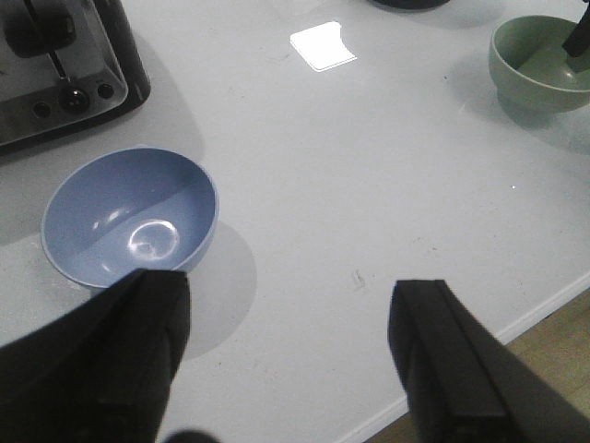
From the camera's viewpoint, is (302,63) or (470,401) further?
(302,63)

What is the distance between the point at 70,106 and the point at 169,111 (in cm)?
10.1

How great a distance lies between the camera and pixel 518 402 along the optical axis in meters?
0.07

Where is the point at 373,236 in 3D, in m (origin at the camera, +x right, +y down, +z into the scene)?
(0.071, 0.032, 0.410)

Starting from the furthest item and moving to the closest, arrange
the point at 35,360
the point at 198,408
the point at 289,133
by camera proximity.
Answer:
the point at 289,133, the point at 198,408, the point at 35,360

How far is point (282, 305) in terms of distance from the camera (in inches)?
14.73

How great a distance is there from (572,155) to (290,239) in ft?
1.02

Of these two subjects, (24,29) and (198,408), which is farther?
(24,29)

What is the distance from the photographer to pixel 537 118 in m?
0.51

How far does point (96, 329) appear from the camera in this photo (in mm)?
83

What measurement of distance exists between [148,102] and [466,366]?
498mm

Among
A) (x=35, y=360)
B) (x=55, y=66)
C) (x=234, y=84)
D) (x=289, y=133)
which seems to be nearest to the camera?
(x=35, y=360)

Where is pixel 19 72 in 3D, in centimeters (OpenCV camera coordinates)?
(-24.7, -11.5, 40.9)

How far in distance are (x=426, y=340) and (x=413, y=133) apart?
42.8 cm

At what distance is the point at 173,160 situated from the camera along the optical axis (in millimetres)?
399

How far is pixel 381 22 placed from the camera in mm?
615

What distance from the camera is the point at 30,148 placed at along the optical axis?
1.496 ft

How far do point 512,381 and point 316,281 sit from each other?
1.027 ft

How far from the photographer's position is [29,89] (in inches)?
16.70

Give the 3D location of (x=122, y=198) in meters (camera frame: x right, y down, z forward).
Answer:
(-0.157, -0.002, 0.410)

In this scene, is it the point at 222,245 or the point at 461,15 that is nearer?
the point at 222,245

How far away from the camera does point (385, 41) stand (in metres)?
0.59

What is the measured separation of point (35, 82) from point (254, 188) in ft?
0.73
